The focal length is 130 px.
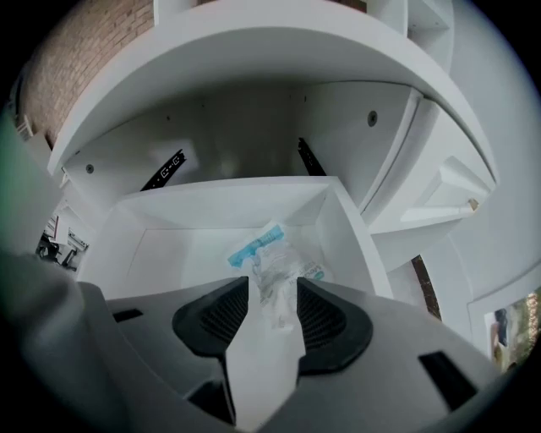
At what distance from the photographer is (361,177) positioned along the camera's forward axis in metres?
0.117

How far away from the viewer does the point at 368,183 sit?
0.108 metres

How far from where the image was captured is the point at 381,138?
3.11 inches

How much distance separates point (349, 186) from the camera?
0.455 ft

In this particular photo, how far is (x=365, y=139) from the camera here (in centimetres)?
9.9

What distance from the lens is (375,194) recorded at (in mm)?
108

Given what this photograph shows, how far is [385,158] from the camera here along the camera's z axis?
8.1 centimetres

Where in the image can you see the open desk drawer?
(161, 245)
